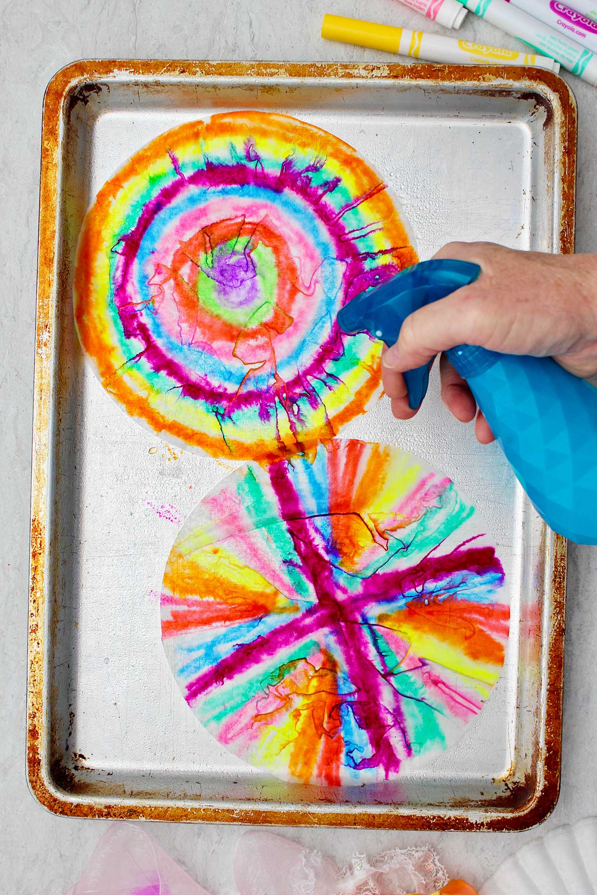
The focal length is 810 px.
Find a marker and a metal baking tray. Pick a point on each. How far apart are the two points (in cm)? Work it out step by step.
Marker: at (425, 44), depth ≈ 47.8 cm
Metal baking tray: at (146, 491), depth ≈ 49.1 cm
Gap across the image ≈ 31.3 cm
Depth gap = 49.1 − 47.8 = 1.3 cm
Straight-line distance = √(gap across the image² + depth gap²) = √(31.3² + 1.3²) = 31.3 cm
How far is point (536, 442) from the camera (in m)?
0.381
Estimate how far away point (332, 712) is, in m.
0.484
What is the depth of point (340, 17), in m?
0.485
